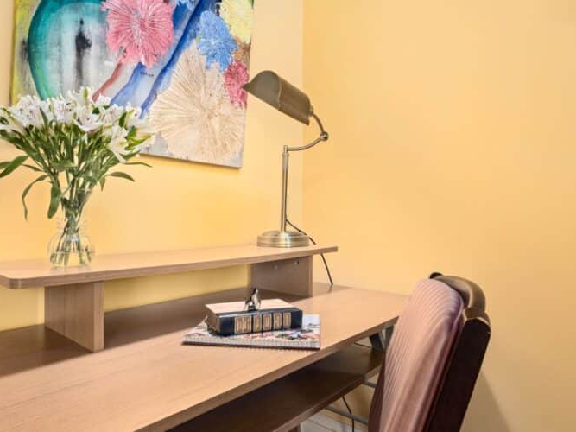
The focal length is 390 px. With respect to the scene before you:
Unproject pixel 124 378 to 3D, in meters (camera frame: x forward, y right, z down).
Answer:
(0.69, -0.29, 0.29)

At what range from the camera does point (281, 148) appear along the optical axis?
1738mm

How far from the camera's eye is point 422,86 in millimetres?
1473

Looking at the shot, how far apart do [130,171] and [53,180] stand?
0.33 m

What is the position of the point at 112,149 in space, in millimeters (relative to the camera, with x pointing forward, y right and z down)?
(836, -378, -142)

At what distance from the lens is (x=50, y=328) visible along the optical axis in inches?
37.9

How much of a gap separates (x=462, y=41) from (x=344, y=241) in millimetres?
849

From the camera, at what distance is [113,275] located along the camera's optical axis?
81cm

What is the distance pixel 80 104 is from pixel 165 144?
1.40 feet

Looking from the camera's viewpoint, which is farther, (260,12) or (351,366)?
(260,12)

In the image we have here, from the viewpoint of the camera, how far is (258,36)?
161 cm

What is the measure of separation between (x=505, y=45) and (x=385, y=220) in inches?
27.7

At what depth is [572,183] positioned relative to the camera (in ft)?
3.86

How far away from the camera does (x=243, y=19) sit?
1.49 m

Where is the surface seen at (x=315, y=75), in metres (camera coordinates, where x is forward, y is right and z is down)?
(1.79, 0.12, -0.64)

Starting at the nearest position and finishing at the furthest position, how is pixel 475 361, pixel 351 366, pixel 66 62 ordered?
pixel 475 361 → pixel 66 62 → pixel 351 366

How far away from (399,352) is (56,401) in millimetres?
627

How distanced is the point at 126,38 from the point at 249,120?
1.85 feet

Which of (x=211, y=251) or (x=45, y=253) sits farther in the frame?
(x=211, y=251)

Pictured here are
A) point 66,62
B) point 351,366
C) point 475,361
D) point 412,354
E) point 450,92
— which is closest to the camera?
point 475,361

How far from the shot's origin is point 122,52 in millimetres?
1111

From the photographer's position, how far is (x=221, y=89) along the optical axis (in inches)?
56.3

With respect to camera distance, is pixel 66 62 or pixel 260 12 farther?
pixel 260 12
